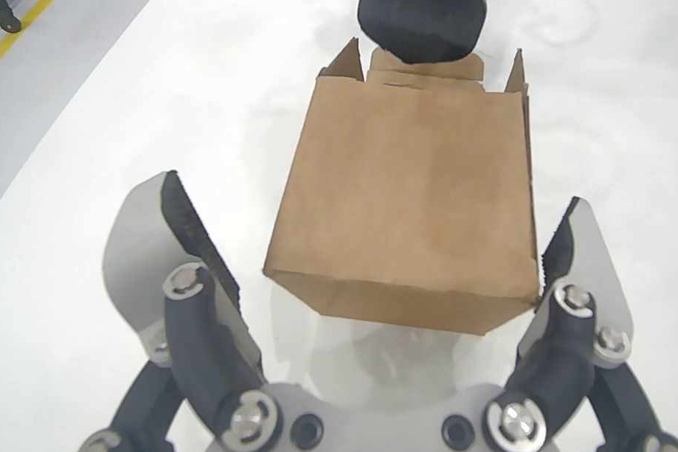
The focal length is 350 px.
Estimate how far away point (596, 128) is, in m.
0.223
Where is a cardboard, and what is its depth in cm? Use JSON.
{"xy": [406, 211], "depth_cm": 10.9}
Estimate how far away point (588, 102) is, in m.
0.234
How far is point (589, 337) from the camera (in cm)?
7.5
